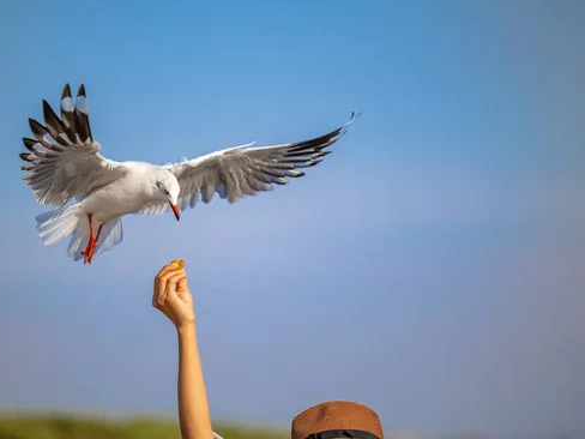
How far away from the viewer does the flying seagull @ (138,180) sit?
2.19 m
